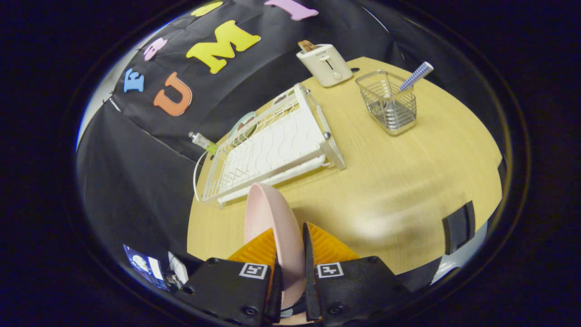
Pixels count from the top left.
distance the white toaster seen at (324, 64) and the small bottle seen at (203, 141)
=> roughly 0.634 m
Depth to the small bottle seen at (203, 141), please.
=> roughly 0.597 m
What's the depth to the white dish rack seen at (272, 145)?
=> roughly 0.401 m
